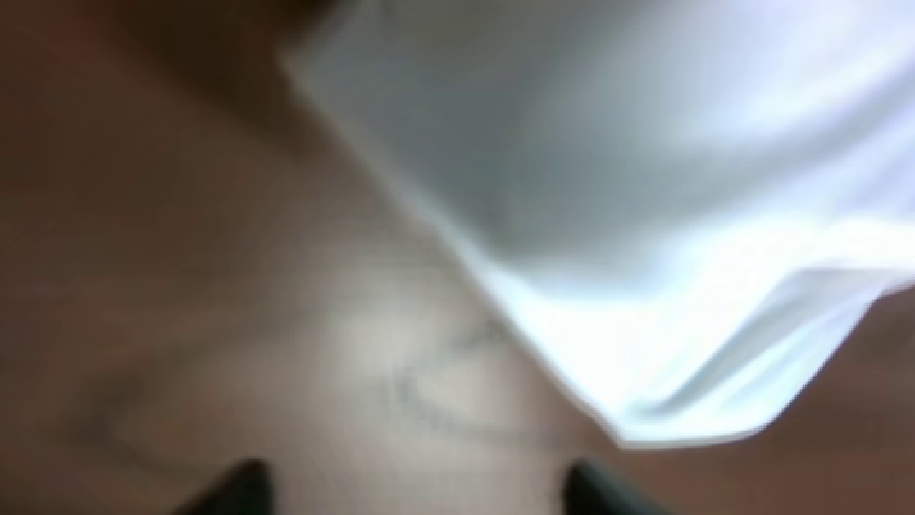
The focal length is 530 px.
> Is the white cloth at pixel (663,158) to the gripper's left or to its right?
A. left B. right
B.
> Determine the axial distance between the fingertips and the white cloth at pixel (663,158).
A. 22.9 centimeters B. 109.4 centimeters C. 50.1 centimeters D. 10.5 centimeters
D.
